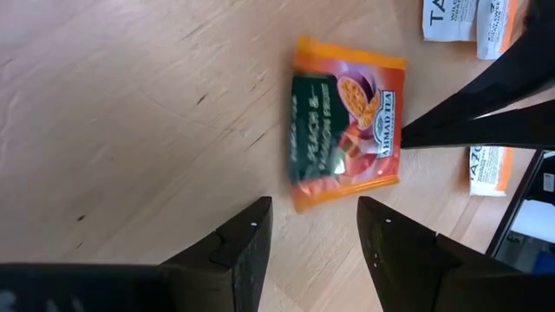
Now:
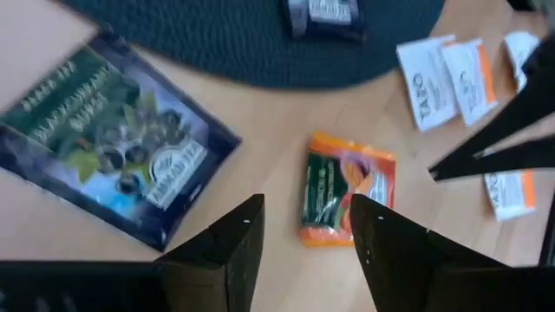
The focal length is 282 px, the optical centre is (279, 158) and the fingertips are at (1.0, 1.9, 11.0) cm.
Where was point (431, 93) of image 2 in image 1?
out of view
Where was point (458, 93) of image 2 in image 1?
[481, 9]
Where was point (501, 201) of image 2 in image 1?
[478, 173]
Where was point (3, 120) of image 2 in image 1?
out of view
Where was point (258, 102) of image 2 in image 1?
out of view
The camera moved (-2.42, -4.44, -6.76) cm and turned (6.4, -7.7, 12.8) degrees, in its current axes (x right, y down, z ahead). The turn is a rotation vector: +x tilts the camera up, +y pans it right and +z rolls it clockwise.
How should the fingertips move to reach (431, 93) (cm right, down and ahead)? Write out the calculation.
Match in image 1: out of view, so can't triangulate
Estimated depth: about 21.8 cm
Right of the camera = (x - centre x) * depth / focal length = (431 - 279) * 21.8 / 282 = 11.8 cm
Down from the camera = (y - centre y) * depth / focal length = (93 - 158) * 21.8 / 282 = -5.0 cm
From the fingertips = (right, down, depth) - fingertips = (11.8, -5.0, 21.8) - (1.0, 1.9, 11.0) = (10.8, -6.9, 10.8) cm
Is that point where the fingertips would close? no
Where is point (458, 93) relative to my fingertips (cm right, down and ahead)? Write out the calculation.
Match in image 1: (481, 9)
Lens distortion: small
Corrected for the turn = (481, 9) rotated by (-6.4, 7.7, -12.8) degrees = (491, -11)
Parallax in y = -11 - 93 = -104 px
Pixels from centre = -11 - 158 = -169 px
Depth = (focal length * move down - pixels from centre * move ahead) / parallax = (282 * (-4.44) - (-169) * (-6.76)) / (-104) = (-1252.08 - 1142.44) / (-104) = -2394.52 / (-104) = 23.0 cm
Right of the camera = (x - centre x) * depth / focal length = (458 - 279) * 23.0 / 282 = 14.6 cm
Down from the camera = (y - centre y) * depth / focal length = (93 - 158) * 23.0 / 282 = -5.3 cm
From the fingertips = (right, down, depth) - fingertips = (14.6, -5.3, 23.0) - (1.0, 1.9, 11.0) = (13.6, -7.2, 12.0) cm
Is that point where the fingertips would close? no
